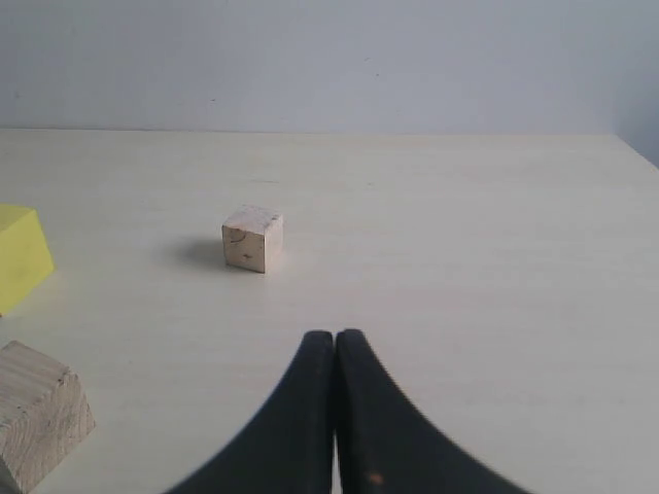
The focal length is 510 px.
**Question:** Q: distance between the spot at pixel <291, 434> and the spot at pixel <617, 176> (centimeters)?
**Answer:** 64.7

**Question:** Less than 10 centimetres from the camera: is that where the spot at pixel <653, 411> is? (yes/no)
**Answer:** No.

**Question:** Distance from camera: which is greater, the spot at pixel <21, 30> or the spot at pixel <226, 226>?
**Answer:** spot at pixel <21, 30>

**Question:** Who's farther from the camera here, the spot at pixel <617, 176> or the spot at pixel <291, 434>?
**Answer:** spot at pixel <617, 176>

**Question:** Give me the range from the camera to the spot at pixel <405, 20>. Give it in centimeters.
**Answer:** 61.5

